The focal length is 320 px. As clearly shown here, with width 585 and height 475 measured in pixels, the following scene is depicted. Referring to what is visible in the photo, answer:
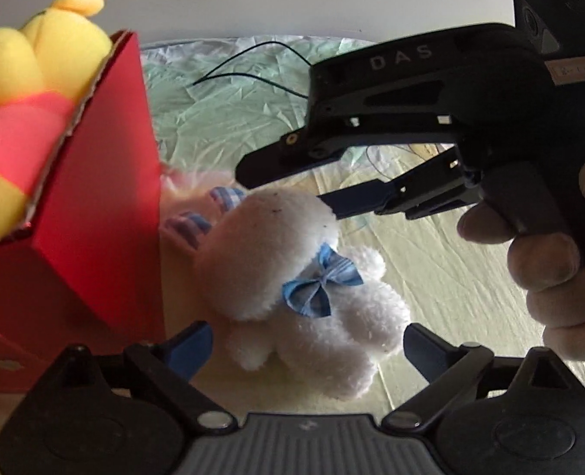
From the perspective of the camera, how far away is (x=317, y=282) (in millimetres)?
148

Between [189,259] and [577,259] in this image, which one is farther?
[189,259]

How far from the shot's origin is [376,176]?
10.90 inches

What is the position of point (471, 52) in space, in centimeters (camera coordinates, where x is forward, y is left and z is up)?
(7.1, -5.1, 5.5)

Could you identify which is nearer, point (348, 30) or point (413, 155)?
point (413, 155)

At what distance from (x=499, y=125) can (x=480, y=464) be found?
103 mm

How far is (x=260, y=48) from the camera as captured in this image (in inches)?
17.61

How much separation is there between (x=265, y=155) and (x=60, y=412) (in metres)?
0.124

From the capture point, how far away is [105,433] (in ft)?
0.157

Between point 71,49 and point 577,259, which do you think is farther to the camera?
point 71,49

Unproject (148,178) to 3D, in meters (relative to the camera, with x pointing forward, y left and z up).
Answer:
(0.212, 0.103, 0.043)

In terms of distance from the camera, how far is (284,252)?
145 millimetres

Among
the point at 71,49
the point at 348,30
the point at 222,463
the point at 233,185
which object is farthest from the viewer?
the point at 348,30

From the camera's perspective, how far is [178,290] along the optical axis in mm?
199

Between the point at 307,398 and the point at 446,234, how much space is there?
0.168 m

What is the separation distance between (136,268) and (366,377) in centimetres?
12.7

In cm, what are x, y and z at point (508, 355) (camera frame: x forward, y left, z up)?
(17.4, -14.8, -8.1)

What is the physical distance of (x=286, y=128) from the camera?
31.6cm

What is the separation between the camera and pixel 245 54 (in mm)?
439

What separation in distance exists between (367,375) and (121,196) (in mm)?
149

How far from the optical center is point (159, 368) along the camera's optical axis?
7.8 cm

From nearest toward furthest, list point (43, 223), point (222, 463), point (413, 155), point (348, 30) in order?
1. point (222, 463)
2. point (43, 223)
3. point (413, 155)
4. point (348, 30)
